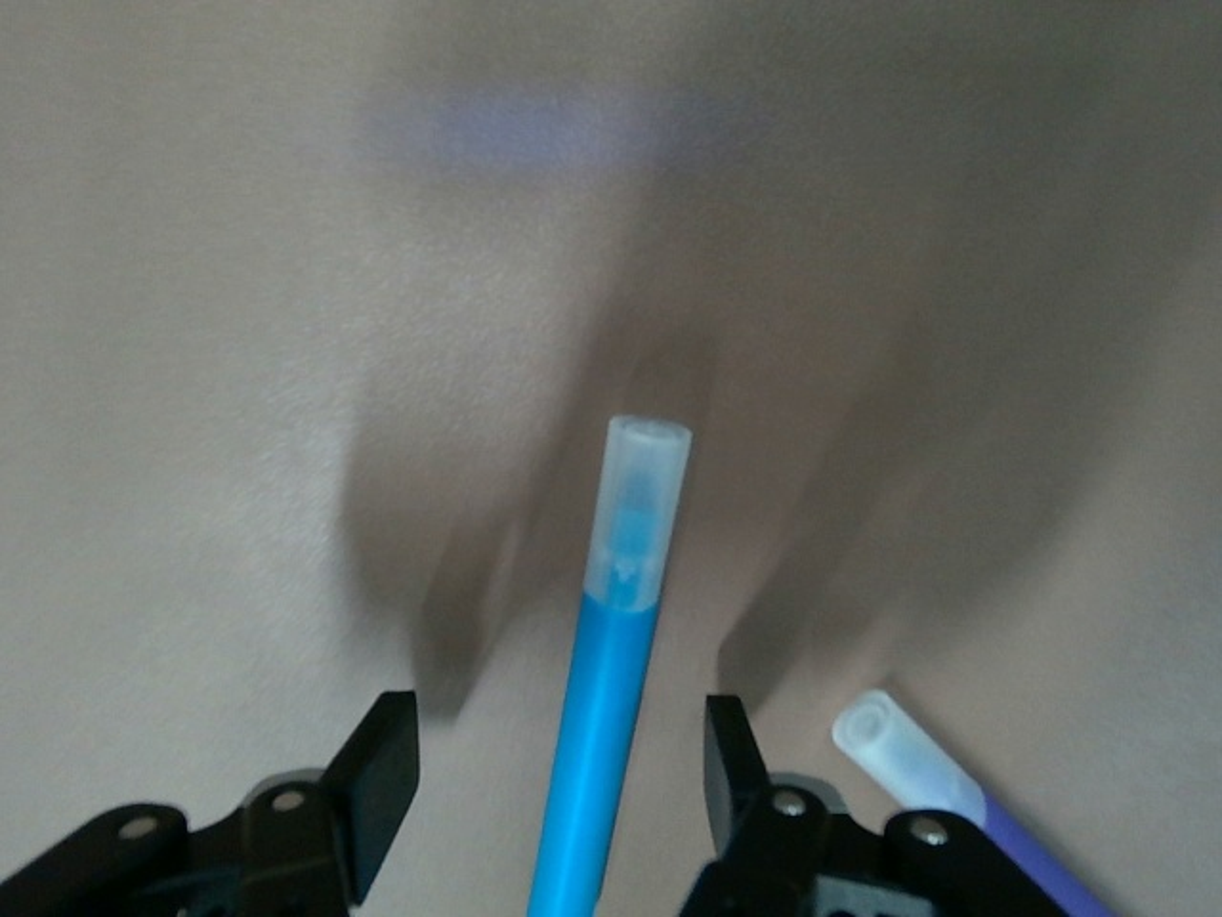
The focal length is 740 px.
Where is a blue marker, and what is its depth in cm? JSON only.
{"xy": [646, 449], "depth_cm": 14.4}
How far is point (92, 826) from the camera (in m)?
0.105
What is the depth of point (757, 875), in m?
0.091
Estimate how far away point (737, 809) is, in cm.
11.8
